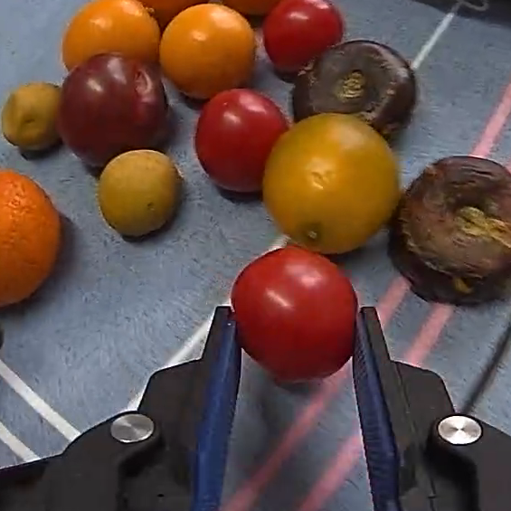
Query: If you set the dark wrinkled fruit at (462,231) next to the red tomato at (296,304) on a table, which would be smaller?
Result: red tomato
Query: In this photo, with respect to the dark wrinkled fruit at (462,231), does the red tomato at (296,304) appear left or right?
Result: left
Query: Seen in the photo, is the red tomato at (296,304) positioned left or right of the larger yellow-orange fruit at (0,235)?
Result: right
